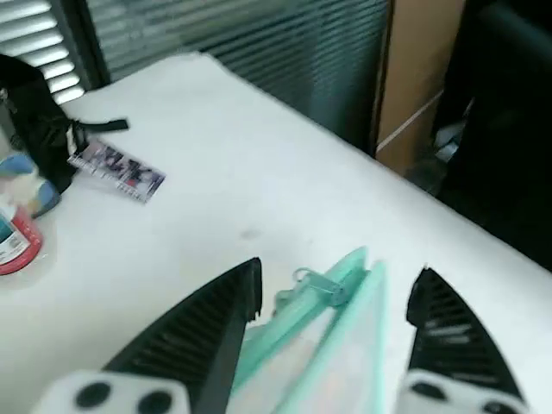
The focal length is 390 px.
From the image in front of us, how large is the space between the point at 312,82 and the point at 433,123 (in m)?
0.614

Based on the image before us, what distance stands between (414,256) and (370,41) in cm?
75.0

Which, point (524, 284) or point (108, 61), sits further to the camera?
point (108, 61)

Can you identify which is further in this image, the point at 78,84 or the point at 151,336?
the point at 78,84

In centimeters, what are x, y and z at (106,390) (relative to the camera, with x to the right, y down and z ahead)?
(-3.4, 3.4, 7.3)

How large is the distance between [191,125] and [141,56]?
186 mm

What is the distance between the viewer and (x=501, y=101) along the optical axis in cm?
47.0

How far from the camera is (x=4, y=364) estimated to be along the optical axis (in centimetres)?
33.7

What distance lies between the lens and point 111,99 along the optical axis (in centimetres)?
57.3

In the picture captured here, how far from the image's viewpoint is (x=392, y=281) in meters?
0.401

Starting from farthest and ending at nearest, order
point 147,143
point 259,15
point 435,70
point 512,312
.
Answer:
1. point 435,70
2. point 259,15
3. point 147,143
4. point 512,312

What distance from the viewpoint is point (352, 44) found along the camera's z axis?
96.2 centimetres

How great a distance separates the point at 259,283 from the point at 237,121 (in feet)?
1.465

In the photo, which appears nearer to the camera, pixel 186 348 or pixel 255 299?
pixel 186 348

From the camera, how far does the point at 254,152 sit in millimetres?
513

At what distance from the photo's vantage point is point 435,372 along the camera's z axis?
0.270 ft

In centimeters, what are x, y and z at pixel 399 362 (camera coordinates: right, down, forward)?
(10.2, 14.0, 35.2)

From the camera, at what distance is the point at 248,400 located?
0.327 meters

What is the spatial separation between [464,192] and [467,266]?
0.246 meters

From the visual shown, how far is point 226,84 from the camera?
0.604 meters

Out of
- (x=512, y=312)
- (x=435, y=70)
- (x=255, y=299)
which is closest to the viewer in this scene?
(x=255, y=299)

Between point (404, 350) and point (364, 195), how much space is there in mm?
185

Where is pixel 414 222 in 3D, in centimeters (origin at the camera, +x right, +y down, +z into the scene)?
(14.8, 1.7, 44.9)
